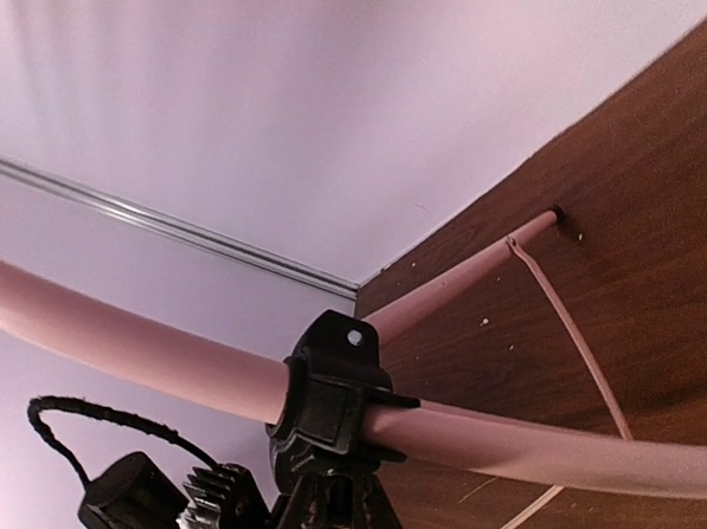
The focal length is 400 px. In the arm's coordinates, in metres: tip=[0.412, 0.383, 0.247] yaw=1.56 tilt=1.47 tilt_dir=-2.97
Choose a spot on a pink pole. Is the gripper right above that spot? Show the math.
Pink pole: pixel (150, 354)
Spot straight below the gripper: (340, 491)
Offset right in the image ≈ 0.002 m
Offset up in the image ≈ 0.022 m
Image right, in the arm's axes = (cos(yaw), sin(yaw)) = (cos(1.56), sin(1.56)) = (0.011, 1.000)
Image up, in the arm's axes = (-sin(yaw), cos(yaw)) = (-1.000, 0.011)
Move = offset right * image right + offset up * image up = 0.002 * (0.011, 1.000) + 0.022 * (-1.000, 0.011) = (-0.022, 0.002) m
New position = tip + move = (0.412, 0.383) + (-0.022, 0.002) = (0.390, 0.385) m
Length of the move = sqrt((-0.022)^2 + 0.002^2) = 0.022 m
Lined up (within 0.02 m)? 0.022 >= 0.02, so no
